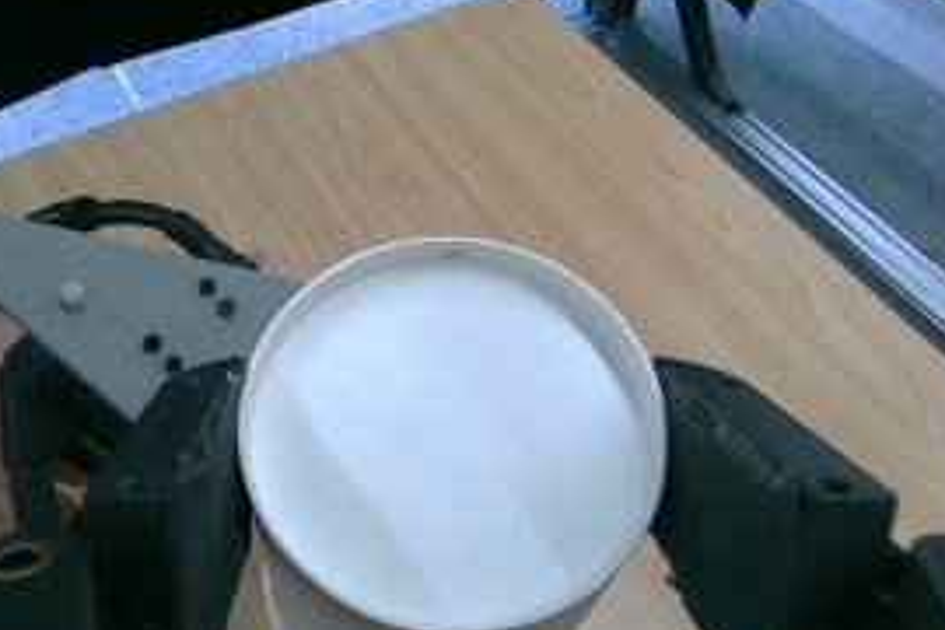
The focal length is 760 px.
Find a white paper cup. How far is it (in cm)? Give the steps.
Pixel: (449, 421)
Endpoints: (249, 371), (597, 595)
Apparent size = sqrt((597 - 249)^2 + (595 - 371)^2) = 414 px
Real size ≈ 4.7 cm
Depth = focal length * real size / apparent size = 760 * 4.7 / 414 = 8.6 cm
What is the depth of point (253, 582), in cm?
36.0
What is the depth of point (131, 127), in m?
0.53
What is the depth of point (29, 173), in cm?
51.2
